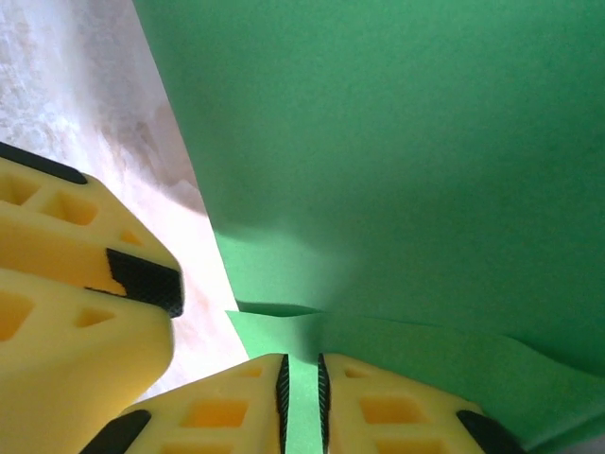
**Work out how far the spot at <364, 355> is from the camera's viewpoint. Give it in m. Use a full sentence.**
Seen from the camera, the spot at <364, 355> lies at a depth of 0.082 metres.

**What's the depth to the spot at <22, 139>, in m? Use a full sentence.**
Seen from the camera, the spot at <22, 139> lies at a depth of 0.274 metres.

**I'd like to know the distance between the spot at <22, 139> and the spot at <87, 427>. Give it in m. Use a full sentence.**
The Euclidean distance from the spot at <22, 139> to the spot at <87, 427> measures 0.290 metres.

